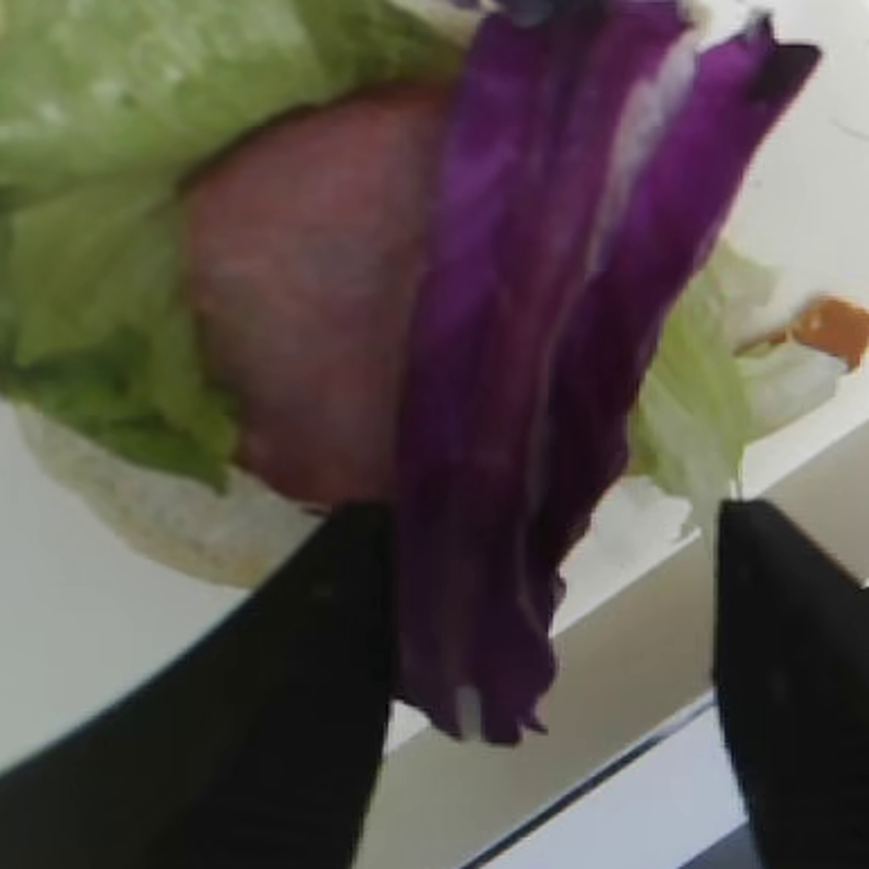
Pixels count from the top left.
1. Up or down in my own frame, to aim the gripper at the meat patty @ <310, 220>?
The gripper should go up.
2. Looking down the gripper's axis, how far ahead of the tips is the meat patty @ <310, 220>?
About 2.9 cm, forward only.
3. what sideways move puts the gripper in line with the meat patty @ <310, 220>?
Something like 3.0 cm left.
